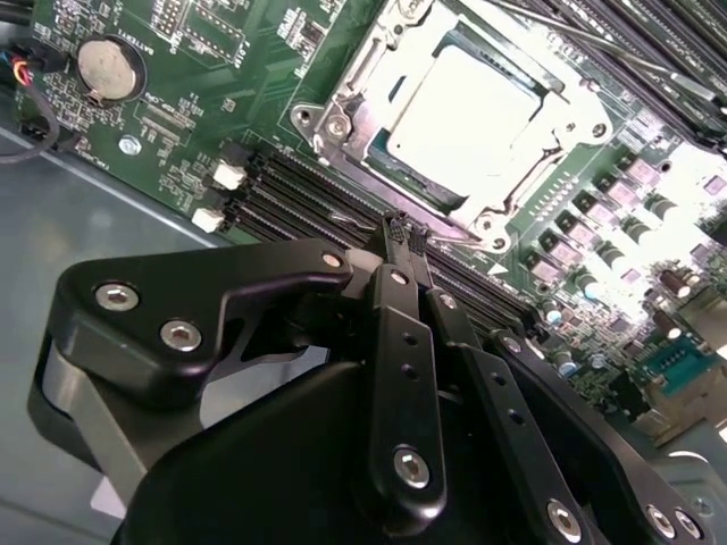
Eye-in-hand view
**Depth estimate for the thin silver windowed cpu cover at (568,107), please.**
~156mm

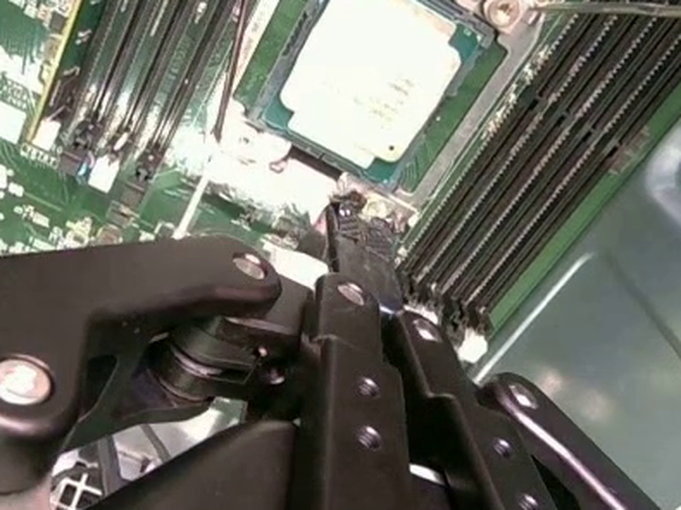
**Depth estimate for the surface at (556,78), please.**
~209mm

